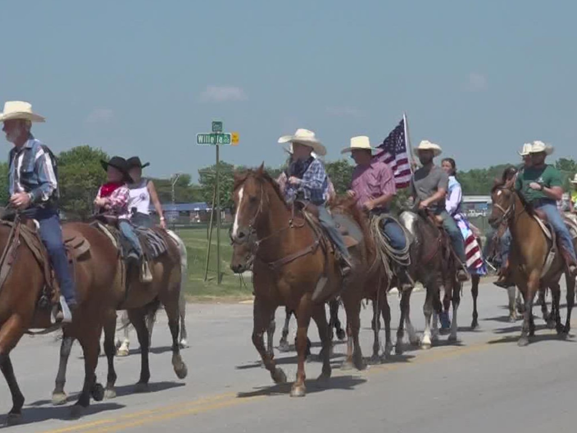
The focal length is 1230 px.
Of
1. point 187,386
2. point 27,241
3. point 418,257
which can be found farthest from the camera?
point 418,257

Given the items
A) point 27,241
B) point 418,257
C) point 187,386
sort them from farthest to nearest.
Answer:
point 418,257 > point 187,386 > point 27,241

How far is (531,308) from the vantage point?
17826mm

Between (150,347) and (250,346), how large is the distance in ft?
5.04

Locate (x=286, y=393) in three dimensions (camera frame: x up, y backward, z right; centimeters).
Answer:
(-189, -1317, -2)

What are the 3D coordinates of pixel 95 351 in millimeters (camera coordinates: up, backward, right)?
(-1360, -12429, -1940)

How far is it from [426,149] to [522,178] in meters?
1.52

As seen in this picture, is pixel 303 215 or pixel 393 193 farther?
pixel 393 193

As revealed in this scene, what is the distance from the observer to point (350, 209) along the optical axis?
15031mm

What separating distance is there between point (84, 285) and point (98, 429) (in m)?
1.70

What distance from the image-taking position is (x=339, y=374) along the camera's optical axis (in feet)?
48.5

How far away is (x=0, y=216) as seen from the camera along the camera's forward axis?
38.7ft

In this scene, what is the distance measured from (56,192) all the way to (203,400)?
270 cm

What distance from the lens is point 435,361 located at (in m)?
15.9

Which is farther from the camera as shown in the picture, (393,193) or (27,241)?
(393,193)

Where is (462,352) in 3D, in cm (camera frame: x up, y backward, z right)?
(-186, -1675, 237)

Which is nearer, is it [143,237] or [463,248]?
[143,237]

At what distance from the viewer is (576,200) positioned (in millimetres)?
25539

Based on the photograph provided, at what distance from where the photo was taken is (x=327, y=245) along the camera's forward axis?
530 inches

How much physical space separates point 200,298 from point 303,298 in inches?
535

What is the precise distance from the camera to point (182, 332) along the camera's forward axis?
1788 cm

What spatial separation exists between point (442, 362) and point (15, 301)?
6400 mm

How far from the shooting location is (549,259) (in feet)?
58.6
